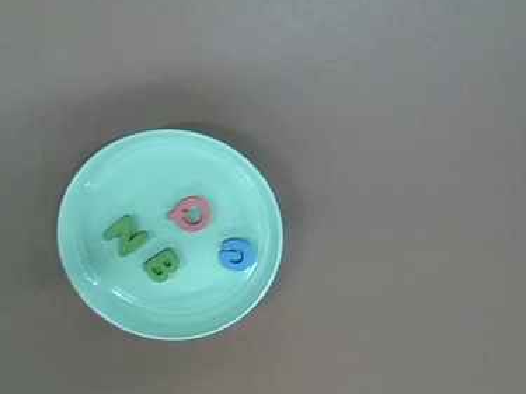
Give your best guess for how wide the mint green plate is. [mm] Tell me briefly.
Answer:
Side to side, the width of the mint green plate is about 196 millimeters.
